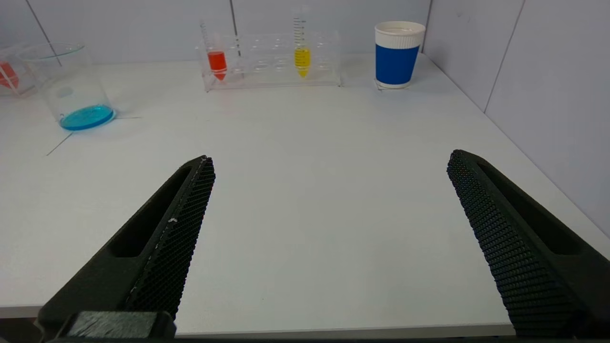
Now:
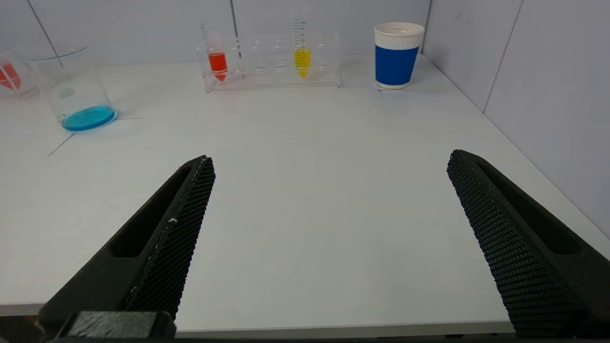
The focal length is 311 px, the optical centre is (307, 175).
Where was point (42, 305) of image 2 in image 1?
[41, 305]
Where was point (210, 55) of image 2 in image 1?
[210, 54]
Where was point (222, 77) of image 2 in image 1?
[221, 76]
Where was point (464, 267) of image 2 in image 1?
[466, 269]
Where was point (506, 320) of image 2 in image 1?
[507, 322]
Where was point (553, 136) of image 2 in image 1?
[555, 135]
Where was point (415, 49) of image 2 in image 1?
[416, 48]
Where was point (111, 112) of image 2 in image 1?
[110, 111]
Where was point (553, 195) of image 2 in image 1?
[554, 195]
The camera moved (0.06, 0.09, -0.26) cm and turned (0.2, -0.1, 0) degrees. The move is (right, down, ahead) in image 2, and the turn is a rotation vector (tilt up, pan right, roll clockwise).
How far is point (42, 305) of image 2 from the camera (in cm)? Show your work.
In image 1: (41, 305)
Lens distortion: small
With the camera's turn undone = (41, 305) rotated by (-0.2, 0.1, 0) degrees = (42, 306)
Shift in y = 306 - 305 = 1 px, too small to triangulate
Estimated depth ≈ 23.3 cm
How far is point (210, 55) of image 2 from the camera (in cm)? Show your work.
In image 1: (210, 54)
Lens distortion: small
With the camera's turn undone = (210, 54) rotated by (-0.2, 0.1, 0) degrees = (211, 55)
Shift in x = 211 - 210 = 1 px, too small to triangulate
Estimated depth ≈ 52.0 cm
